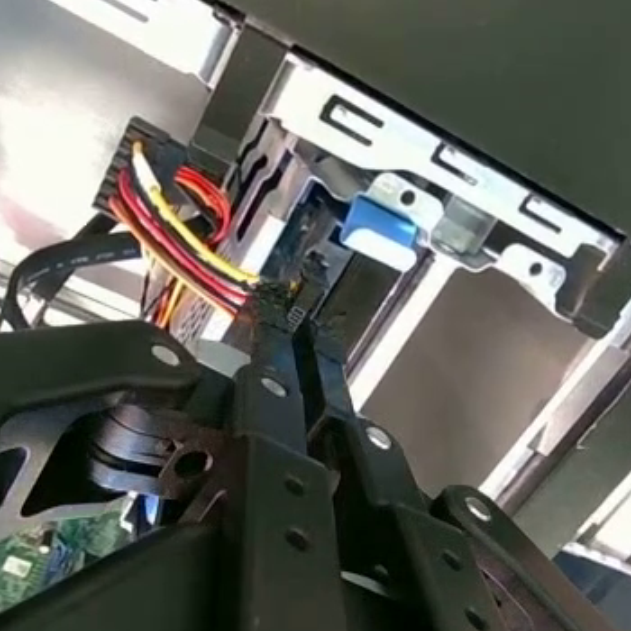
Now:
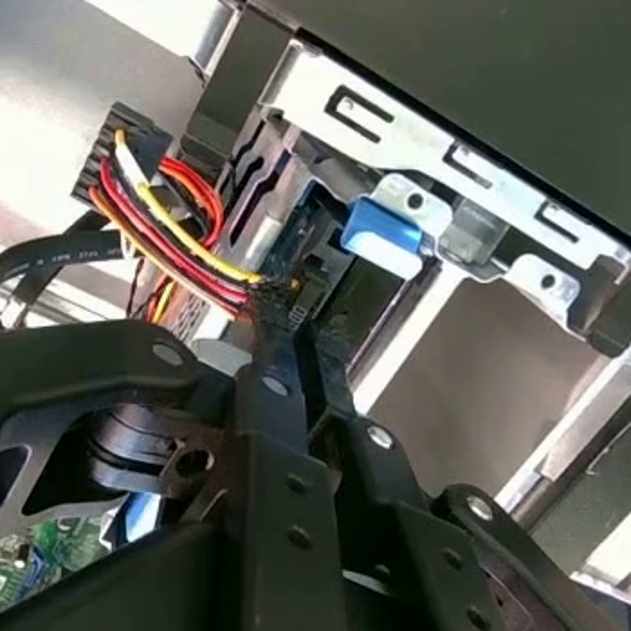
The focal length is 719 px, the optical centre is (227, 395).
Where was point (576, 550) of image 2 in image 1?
[569, 521]
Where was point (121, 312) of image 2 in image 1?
[137, 306]
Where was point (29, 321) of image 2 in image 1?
[48, 318]
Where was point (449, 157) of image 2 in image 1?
[437, 157]
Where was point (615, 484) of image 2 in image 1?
[604, 457]
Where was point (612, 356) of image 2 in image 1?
[597, 337]
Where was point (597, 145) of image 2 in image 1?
[574, 142]
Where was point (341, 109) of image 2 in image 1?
[335, 116]
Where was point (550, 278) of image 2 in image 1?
[538, 266]
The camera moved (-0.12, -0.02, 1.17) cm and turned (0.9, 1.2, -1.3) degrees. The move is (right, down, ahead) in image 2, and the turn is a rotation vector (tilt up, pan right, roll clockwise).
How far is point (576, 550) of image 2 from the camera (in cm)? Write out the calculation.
In image 1: (569, 521)
Lens distortion: small
With the camera's turn undone = (569, 521) rotated by (-0.9, -1.2, 1.3) degrees = (549, 539)
Parallax in x = 549 - 576 = -27 px
Pixels from centre = 549 - 227 = 322 px
Depth = (focal length * move right - pixels from centre * move ahead) / parallax = (719 * (-0.12) - 322 * 1.17) / (-27) = (-86.28 - 376.74) / (-27) = -463.02 / (-27) = 17.1 cm
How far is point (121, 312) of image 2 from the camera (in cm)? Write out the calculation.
In image 1: (137, 306)
Lens distortion: small
With the camera's turn undone = (137, 306) rotated by (-0.9, -1.2, 1.3) degrees = (124, 315)
Parallax in x = 124 - 121 = 3 px, too small to triangulate
Depth by eye ≈ 31.7 cm
